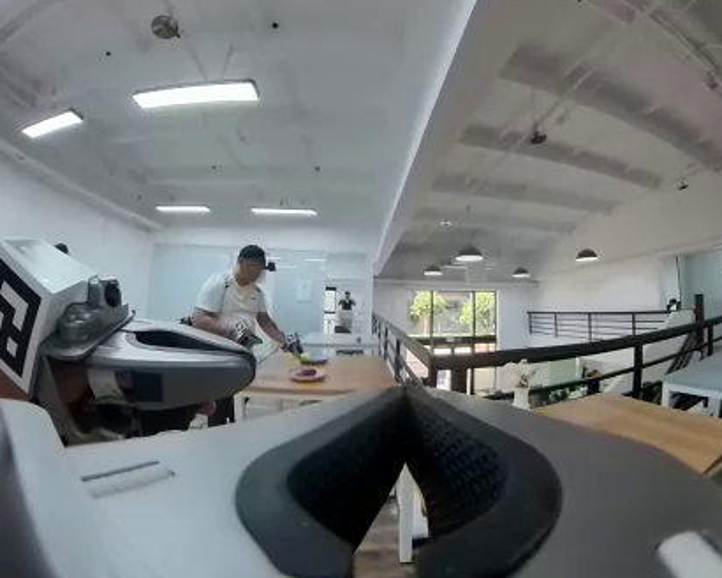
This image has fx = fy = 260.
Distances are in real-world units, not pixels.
Operator: What's the straight distance from point column 404, row 274 over to point column 245, row 228?
Robot: 433 centimetres
Operator: Estimate depth: point column 280, row 71.
Robot: 244 centimetres
Operator: For my depth test, please say which of point column 245, row 228 and point column 404, row 274 is the farther object.
Robot: point column 404, row 274
Operator: Which one's further back, point column 229, row 129 or point column 162, row 284?
Robot: point column 162, row 284
Operator: How far off is point column 515, row 168 from whoever took this picture?
Robot: 400 centimetres
Operator: Give an estimate of the distance between point column 316, row 274 and point column 515, row 168.
Robot: 466 centimetres
